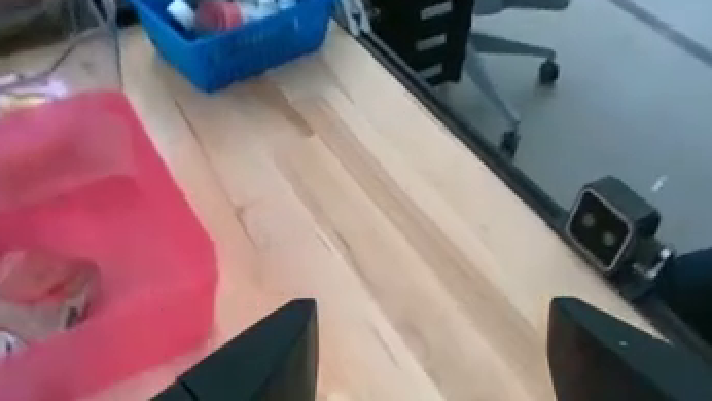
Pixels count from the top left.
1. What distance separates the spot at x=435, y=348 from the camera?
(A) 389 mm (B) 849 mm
(A)
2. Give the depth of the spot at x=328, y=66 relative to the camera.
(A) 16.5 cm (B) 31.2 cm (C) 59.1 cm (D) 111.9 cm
(C)
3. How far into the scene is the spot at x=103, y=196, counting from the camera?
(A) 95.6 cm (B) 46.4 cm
(B)
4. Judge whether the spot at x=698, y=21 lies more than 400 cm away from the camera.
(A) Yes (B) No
(B)
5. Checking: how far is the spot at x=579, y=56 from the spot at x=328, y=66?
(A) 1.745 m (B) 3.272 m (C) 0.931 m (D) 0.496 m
(A)
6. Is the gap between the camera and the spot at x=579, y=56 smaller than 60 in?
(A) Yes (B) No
(B)
